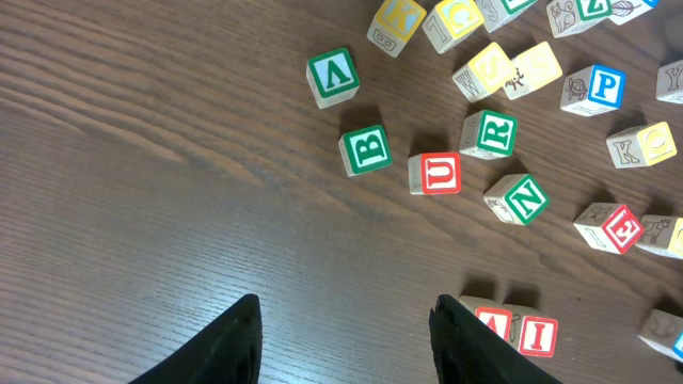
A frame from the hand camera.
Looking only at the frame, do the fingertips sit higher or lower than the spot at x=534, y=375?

The fingertips are higher in the frame.

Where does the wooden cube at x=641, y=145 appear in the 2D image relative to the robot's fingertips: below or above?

The wooden cube at x=641, y=145 appears above the robot's fingertips in the 2D image.

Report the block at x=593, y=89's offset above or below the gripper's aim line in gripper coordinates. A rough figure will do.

Shift 1 inch up.

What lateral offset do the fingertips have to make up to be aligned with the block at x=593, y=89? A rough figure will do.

Best guess: 8 inches right.

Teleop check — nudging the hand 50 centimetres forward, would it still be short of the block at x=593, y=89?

No.

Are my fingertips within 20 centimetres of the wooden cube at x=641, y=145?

No.

